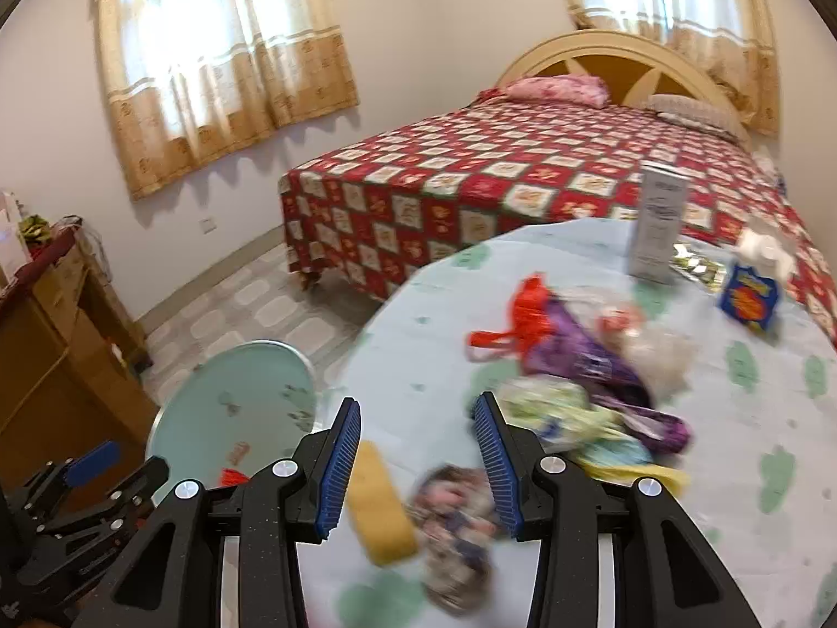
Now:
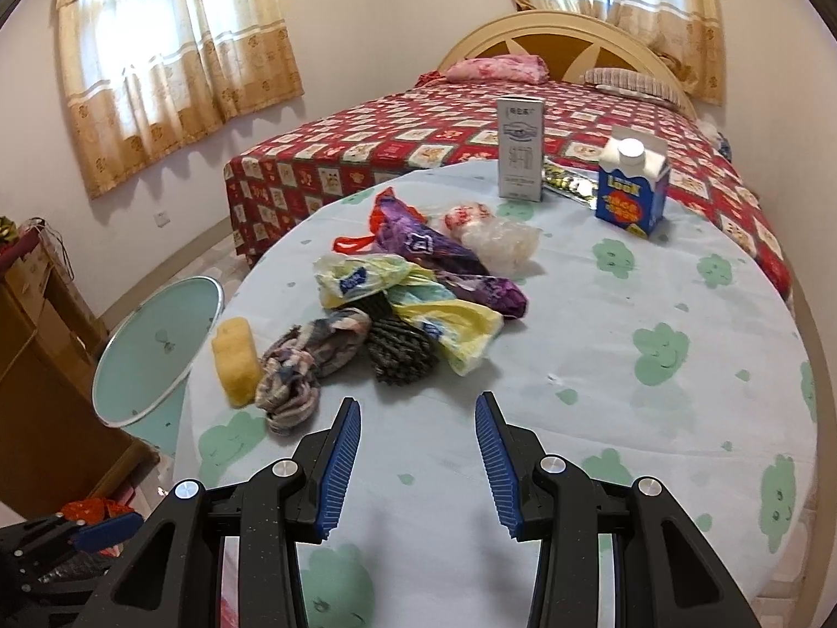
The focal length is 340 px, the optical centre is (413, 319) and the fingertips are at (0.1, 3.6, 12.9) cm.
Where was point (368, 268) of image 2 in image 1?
[562, 419]
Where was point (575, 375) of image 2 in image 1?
[718, 512]
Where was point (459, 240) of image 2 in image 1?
[620, 353]
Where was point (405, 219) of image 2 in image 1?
[576, 335]
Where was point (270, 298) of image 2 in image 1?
[395, 407]
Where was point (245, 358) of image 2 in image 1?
[398, 518]
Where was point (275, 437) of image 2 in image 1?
[441, 606]
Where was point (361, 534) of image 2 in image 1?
out of view
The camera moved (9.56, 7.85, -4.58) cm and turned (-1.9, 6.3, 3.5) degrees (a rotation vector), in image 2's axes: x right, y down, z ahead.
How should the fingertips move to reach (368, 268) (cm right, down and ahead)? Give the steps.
Same point in image 1: (562, 419)
Lens distortion: too large to triangulate
Depth: about 22.5 cm
Right of the camera = (x - centre x) * depth / focal length = (368 - 413) * 22.5 / 340 = -3.0 cm
Down from the camera = (y - centre y) * depth / focal length = (268 - 319) * 22.5 / 340 = -3.4 cm
Offset = (right, down, depth) - fingertips = (-3.0, -3.4, 22.5) - (0.1, 3.6, 12.9) = (-3.1, -7.0, 9.6) cm
Between the fingers? no
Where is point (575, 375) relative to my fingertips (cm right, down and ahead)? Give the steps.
Same point in image 1: (718, 512)
Lens distortion: too large to triangulate
Depth: about 20.2 cm
Right of the camera: about 10.5 cm
Down from the camera: about 3.6 cm
Offset = (right, down, depth) - fingertips = (10.5, 3.6, 20.2) - (0.1, 3.6, 12.9) = (10.4, 0.0, 7.3) cm
Between the fingers? no
